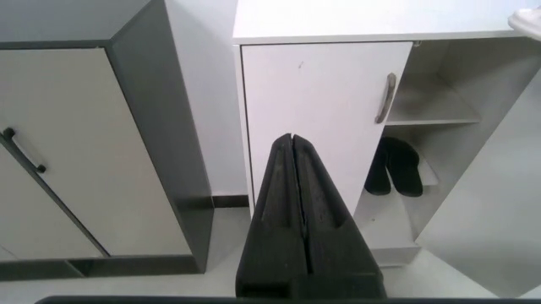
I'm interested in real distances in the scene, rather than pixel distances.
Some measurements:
- So how far is pixel [101, 169] from pixel [480, 205]?
- 32.3in
- Tell me which of pixel [155, 47] and pixel [314, 91] sits nearer to the lens.
- pixel [314, 91]
- Pixel [176, 87] from pixel [314, 91], distance?
- 14.5in
